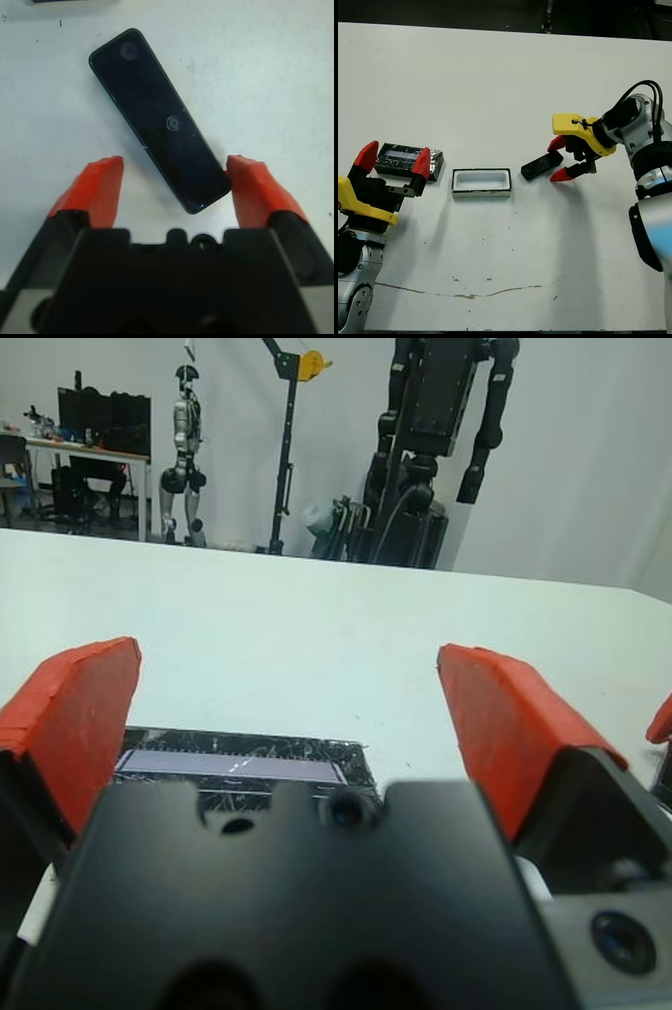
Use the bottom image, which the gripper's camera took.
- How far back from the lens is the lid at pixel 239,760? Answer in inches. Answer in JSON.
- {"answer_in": 6.4}
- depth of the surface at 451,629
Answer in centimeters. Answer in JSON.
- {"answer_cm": 42.0}
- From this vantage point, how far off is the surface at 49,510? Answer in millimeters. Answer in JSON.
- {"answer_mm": 2686}
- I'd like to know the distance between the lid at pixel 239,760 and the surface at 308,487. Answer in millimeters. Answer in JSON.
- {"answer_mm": 2689}
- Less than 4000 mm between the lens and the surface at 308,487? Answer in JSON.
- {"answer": true}
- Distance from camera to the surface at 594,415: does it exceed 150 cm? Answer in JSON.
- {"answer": true}
